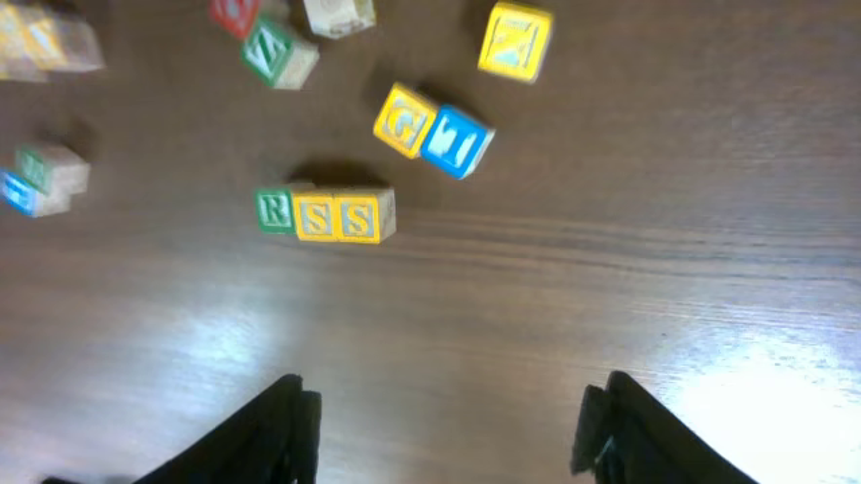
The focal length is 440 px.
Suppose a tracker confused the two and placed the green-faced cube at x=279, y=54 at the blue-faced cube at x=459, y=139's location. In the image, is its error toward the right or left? right
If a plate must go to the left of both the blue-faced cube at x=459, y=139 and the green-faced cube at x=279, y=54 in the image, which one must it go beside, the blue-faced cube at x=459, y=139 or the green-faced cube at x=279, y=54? the green-faced cube
